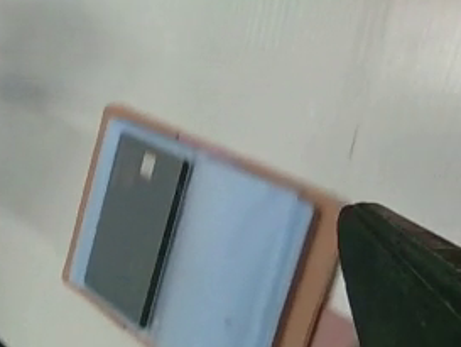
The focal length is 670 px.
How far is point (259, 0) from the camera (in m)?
0.295
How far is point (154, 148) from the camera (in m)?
0.327
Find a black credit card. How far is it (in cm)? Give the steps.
Position in the image: (147, 183)
Endpoints: (113, 307), (156, 147)
Size in pixels = sqrt((156 - 113)^2 + (307 - 147)^2) = 166 px
True size ≈ 8.4 cm
Depth = focal length * true size / size in pixels = 670 * 8.4 / 166 = 33.9 cm
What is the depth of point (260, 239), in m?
0.273
